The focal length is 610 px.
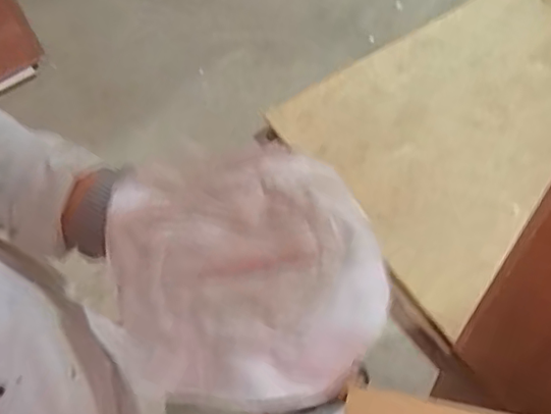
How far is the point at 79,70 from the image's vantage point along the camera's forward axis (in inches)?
73.32

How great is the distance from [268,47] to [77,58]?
1.849ft

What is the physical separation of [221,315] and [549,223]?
0.594m

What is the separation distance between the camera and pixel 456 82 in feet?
5.614

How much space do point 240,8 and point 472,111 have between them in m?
0.780

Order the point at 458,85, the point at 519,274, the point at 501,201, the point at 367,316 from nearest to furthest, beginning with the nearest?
the point at 367,316
the point at 519,274
the point at 501,201
the point at 458,85

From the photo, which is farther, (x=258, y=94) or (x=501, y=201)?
(x=258, y=94)

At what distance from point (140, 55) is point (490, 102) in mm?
1034

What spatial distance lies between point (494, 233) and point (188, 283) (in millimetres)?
1250

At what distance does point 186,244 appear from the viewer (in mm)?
399

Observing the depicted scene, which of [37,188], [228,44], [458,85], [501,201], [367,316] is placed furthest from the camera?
[228,44]

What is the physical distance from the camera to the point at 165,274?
392 mm

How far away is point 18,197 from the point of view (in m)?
0.429

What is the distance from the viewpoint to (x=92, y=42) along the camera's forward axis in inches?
73.49

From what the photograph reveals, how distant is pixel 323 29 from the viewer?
1.818 metres

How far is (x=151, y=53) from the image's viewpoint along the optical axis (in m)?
1.878

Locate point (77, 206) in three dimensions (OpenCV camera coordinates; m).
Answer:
(-0.135, 0.000, 0.432)

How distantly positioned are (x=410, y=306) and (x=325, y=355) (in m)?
1.102

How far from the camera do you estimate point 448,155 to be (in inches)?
61.89

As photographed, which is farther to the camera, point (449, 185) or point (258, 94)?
point (258, 94)

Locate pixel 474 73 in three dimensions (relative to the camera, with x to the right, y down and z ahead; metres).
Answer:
(0.572, -0.383, 1.732)

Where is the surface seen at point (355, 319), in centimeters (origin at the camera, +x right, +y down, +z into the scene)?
(4.7, 6.6, 35.6)

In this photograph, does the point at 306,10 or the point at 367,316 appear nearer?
the point at 367,316
